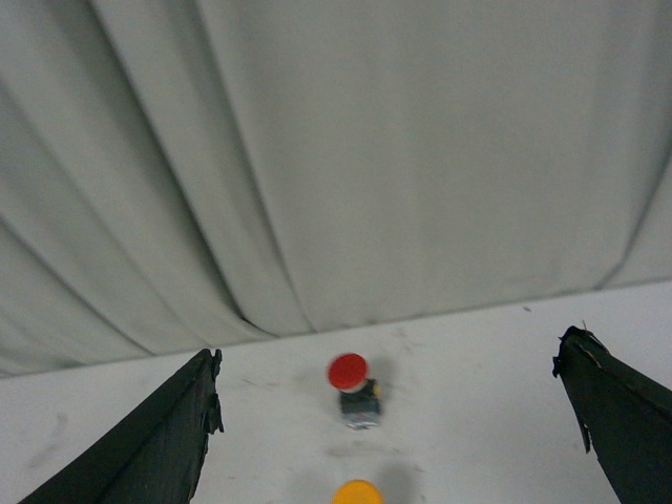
Query: In this image, how far are the gripper's fingertips from the red-capped button at <349, 370> in centimeters? Use a full sentence.
Result: From the end effector fingertips to the red-capped button at <349, 370> it is 28.0 cm.
Query: how far up or down should you move the gripper, in its own frame, to line up on the yellow button at <358, 488> in centimeters? Use a full sentence.
Result: The TCP, moving up or down in the tool frame to center on the yellow button at <358, 488>, needs to go 21.6 cm down.
Query: Compute the distance along the gripper's forward axis from the finger tips to the yellow button at <358, 488>. Report lengths in centimeters. Use a full sentence.
Result: Along the tool axis, the yellow button at <358, 488> sits beyond the tool tip by 9.5 cm.
